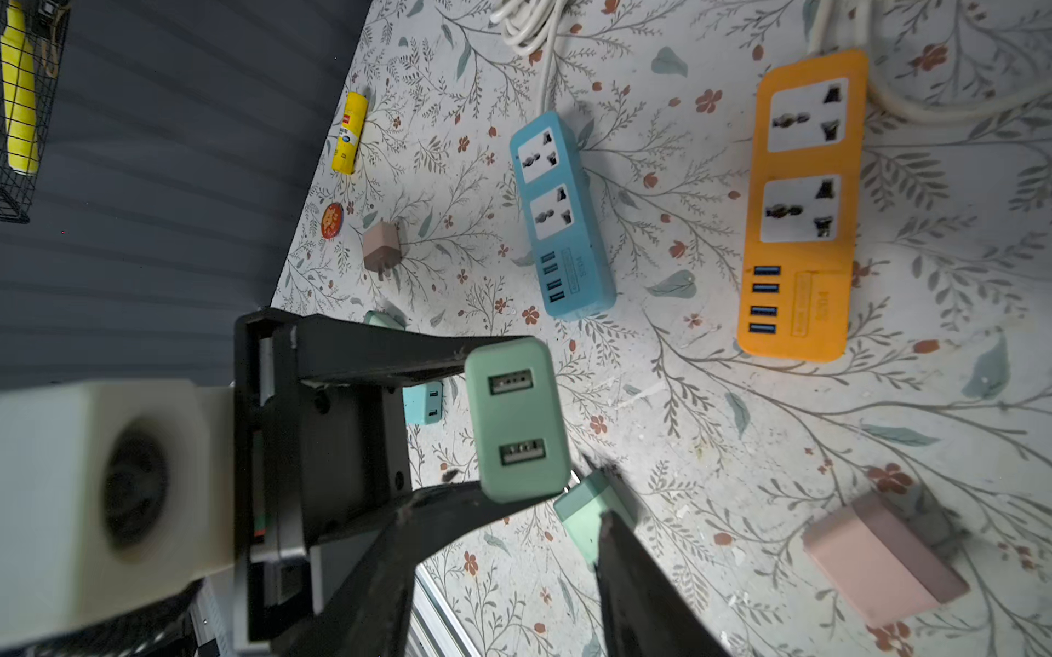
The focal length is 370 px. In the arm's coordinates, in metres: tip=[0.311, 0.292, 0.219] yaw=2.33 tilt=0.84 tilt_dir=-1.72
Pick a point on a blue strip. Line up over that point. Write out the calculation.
Blue strip: at (560, 217)
Spot straight below the gripper: (664, 435)
Gap right in the picture ≈ -0.061 m
Gap up in the picture ≈ 0.155 m
Picture right, in the arm's axes = (cos(yaw), sin(yaw)) = (cos(2.33), sin(2.33)) = (-0.688, 0.725)
Picture up, in the arm's axes = (-sin(yaw), cos(yaw)) = (-0.725, -0.688)
Move = gap right · picture right + gap up · picture up = -0.061 · (-0.688, 0.725) + 0.155 · (-0.725, -0.688) = (-0.070, -0.151) m
Goal = tip + move = (0.311, 0.292) + (-0.070, -0.151) = (0.241, 0.141) m
Length of the move = √((-0.070)² + (-0.151)²) = 0.166 m
Lined up to begin with (within 0.02 m)? 0.166 ≥ 0.02, so no
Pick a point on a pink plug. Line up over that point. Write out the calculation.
Pink plug: at (883, 562)
Spot straight below the gripper: (664, 435)
Gap right in the picture ≈ 0.102 m
Gap up in the picture ≈ -0.045 m
Picture right, in the arm's axes = (cos(yaw), sin(yaw)) = (cos(2.33), sin(2.33)) = (-0.688, 0.725)
Picture up, in the arm's axes = (-sin(yaw), cos(yaw)) = (-0.725, -0.688)
Move = gap right · picture right + gap up · picture up = 0.102 · (-0.688, 0.725) + (-0.045) · (-0.725, -0.688) = (-0.038, 0.105) m
Goal = tip + move = (0.311, 0.292) + (-0.038, 0.105) = (0.273, 0.397) m
Length of the move = √((-0.038)² + 0.105²) = 0.112 m
Lined up to begin with (within 0.02 m)? 0.112 ≥ 0.02, so no
